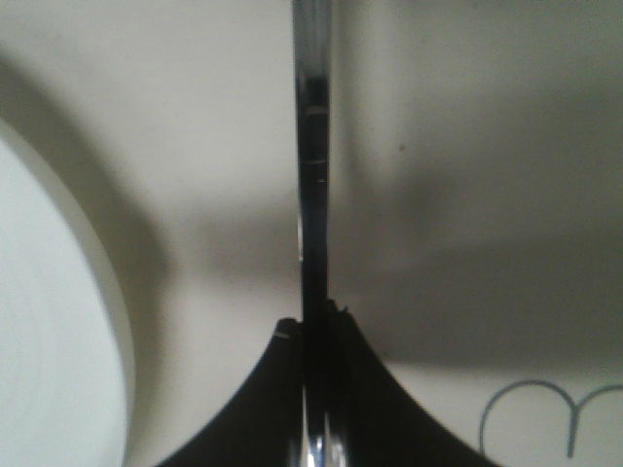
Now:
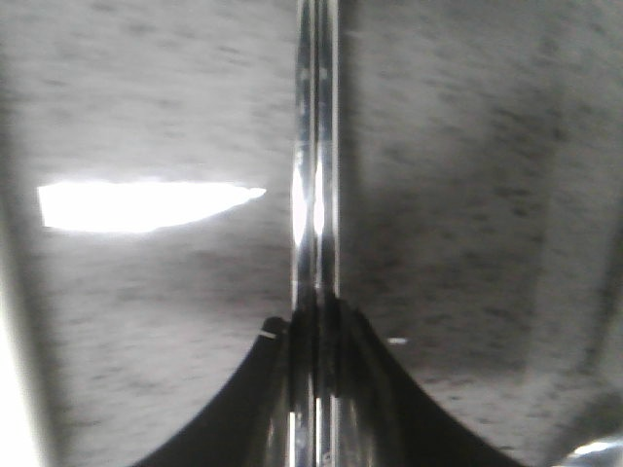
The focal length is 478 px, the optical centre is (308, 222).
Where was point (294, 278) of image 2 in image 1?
moved
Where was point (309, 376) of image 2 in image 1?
moved
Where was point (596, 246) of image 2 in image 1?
out of view
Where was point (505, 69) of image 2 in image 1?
out of view
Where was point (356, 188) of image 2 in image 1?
moved
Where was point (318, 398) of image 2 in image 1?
moved
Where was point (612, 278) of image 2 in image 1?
out of view
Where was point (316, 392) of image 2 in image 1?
moved
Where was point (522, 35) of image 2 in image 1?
out of view
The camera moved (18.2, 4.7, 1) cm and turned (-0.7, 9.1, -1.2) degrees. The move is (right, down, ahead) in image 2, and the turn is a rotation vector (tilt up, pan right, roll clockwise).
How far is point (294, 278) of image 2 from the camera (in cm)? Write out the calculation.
Same point in image 1: it moved, so can't triangulate
Depth ≈ 12.0 cm
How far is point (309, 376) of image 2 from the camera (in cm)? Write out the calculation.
Same point in image 1: it moved, so can't triangulate
Depth ≈ 11.3 cm
